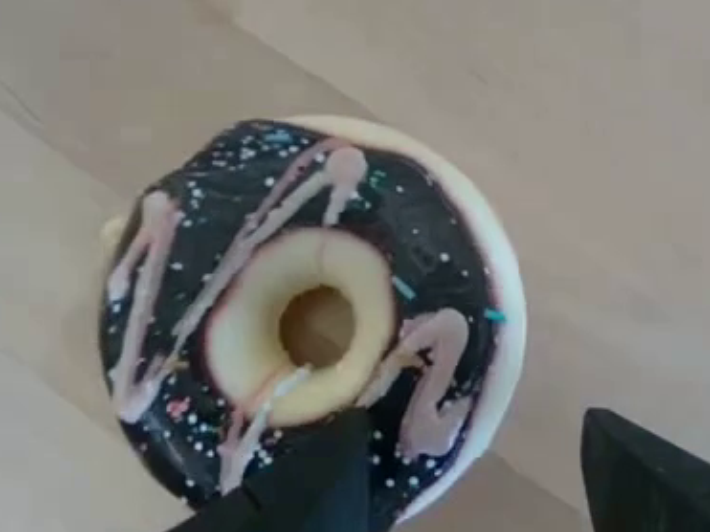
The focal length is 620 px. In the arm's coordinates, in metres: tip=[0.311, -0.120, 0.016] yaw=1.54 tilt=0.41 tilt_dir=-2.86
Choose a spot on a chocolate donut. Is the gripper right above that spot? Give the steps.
Chocolate donut: at (309, 324)
Going straight down, the gripper lands at: (487, 443)
Offset right in the picture ≈ -0.037 m
Offset up in the picture ≈ 0.023 m
Picture right, in the arm's axes = (cos(yaw), sin(yaw)) = (cos(1.54), sin(1.54)) = (0.031, 1.000)
Picture up, in the arm's axes = (-sin(yaw), cos(yaw)) = (-1.000, 0.031)
Move = offset right * picture right + offset up * picture up = -0.037 * (0.031, 1.000) + 0.023 * (-1.000, 0.031) = (-0.024, -0.036) m
Target = tip + move = (0.311, -0.120) + (-0.024, -0.036) = (0.287, -0.156) m
Length of the move = sqrt((-0.024)^2 + (-0.036)^2) = 0.043 m
Lined up (within 0.02 m)? 0.043 >= 0.02, so no
